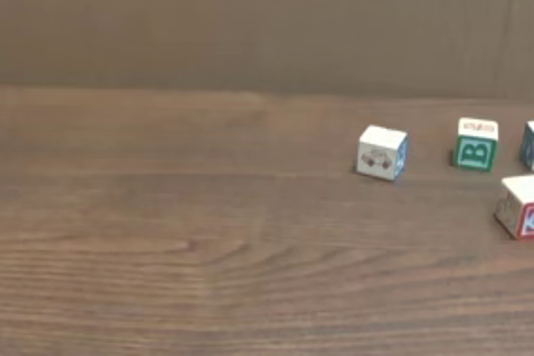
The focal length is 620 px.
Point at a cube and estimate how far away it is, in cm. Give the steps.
Pixel: (533, 201)
Opposite edges: (529, 175), (529, 237)
Span in pixels = 237 - 175 = 62 px
True span ~ 4.2 cm
Depth = focal length * true span / span in pixels = 620 * 4.2 / 62 = 42.0 cm
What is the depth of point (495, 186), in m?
0.466
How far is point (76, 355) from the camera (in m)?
0.322
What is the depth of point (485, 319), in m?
0.343
